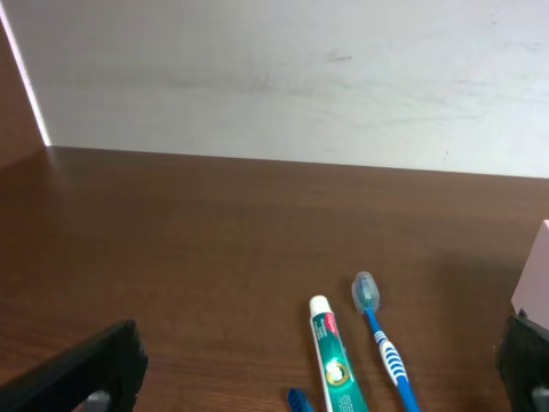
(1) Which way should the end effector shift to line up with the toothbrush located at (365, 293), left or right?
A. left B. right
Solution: B. right
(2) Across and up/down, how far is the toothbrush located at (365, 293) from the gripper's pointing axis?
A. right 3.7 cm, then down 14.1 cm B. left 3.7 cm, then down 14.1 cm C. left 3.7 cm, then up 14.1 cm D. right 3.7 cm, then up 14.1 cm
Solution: A. right 3.7 cm, then down 14.1 cm
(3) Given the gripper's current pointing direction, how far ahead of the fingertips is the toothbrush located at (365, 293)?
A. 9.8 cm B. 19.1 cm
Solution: B. 19.1 cm
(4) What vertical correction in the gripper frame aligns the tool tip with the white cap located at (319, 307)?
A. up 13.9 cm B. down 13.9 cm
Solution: B. down 13.9 cm
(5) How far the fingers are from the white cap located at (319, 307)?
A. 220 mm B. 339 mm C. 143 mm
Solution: A. 220 mm
